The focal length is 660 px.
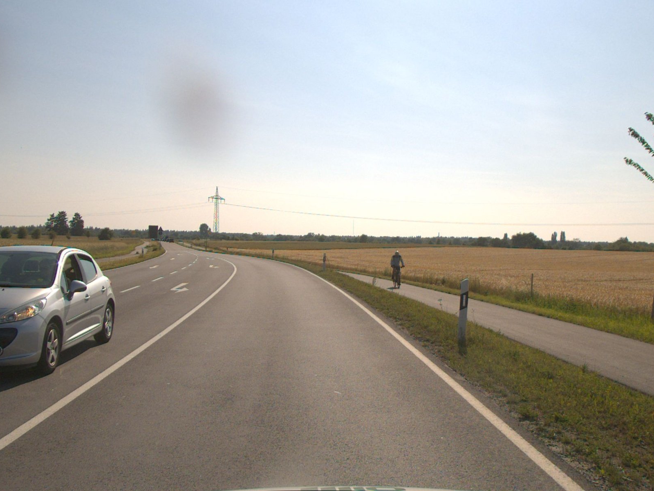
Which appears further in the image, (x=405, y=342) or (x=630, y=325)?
(x=630, y=325)

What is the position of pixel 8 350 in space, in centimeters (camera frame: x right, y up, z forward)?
(-352, -111, 726)

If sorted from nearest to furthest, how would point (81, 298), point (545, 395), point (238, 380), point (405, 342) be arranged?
point (545, 395) → point (238, 380) → point (81, 298) → point (405, 342)

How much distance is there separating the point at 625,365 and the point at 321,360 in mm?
5082

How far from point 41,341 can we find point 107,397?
1483 mm

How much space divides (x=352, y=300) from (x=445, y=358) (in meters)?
9.24

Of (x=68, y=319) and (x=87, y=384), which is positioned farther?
(x=68, y=319)

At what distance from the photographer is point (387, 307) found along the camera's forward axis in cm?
1606

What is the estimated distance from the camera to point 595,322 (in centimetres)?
1747

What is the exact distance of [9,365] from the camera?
732cm

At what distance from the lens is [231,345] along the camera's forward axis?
33.2 feet

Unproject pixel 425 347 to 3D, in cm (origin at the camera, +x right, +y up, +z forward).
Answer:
(150, -148, 1007)

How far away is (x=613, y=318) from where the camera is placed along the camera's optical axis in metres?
18.2

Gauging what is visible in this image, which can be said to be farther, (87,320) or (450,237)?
(450,237)

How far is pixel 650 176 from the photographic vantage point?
17706 mm

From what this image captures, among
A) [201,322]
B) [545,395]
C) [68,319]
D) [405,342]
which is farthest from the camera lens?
[201,322]

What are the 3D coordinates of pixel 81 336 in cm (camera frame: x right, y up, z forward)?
(-336, -119, 900)

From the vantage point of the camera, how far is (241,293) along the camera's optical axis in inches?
794

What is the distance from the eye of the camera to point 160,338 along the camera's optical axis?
10824mm

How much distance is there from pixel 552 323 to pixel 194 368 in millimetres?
11664

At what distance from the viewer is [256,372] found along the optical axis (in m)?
7.98

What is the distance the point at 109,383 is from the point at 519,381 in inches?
183

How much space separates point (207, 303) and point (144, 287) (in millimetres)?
7255
